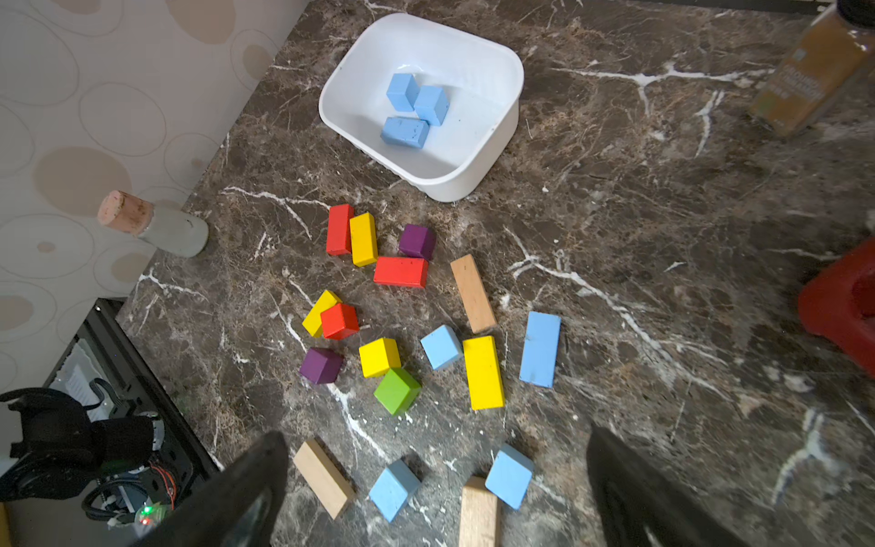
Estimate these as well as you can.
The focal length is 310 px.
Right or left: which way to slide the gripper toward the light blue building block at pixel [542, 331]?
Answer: right
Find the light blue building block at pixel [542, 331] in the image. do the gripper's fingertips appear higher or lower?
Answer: The gripper's fingertips are lower in the image.
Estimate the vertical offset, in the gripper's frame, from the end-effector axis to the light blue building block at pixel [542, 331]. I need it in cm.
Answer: Move 8.5 centimetres down.
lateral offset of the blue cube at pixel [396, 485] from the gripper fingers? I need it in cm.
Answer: 3.7 centimetres to the left.
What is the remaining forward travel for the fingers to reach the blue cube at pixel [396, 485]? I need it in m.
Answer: About 0.104 metres, forward only.
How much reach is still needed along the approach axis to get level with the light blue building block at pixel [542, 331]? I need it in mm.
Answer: 169 millimetres from the fingertips.
